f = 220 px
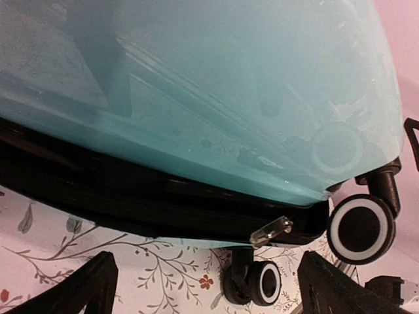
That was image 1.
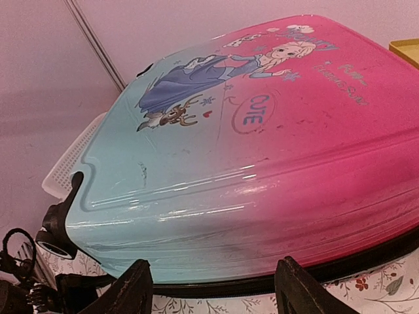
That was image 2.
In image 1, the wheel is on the right.
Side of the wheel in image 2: left.
